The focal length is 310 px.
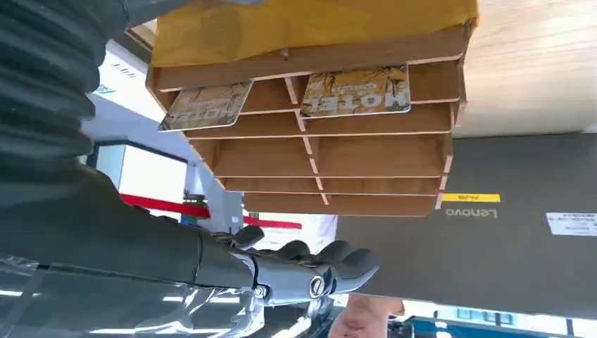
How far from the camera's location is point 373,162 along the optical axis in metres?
0.222

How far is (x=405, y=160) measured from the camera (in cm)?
21.4

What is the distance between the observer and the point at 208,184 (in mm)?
1679

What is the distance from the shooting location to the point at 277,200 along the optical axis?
288mm

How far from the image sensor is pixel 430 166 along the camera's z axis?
0.207 meters

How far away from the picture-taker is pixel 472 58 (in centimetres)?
26.9

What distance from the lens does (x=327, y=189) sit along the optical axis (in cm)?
25.2

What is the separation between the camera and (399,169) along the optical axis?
8.39 inches
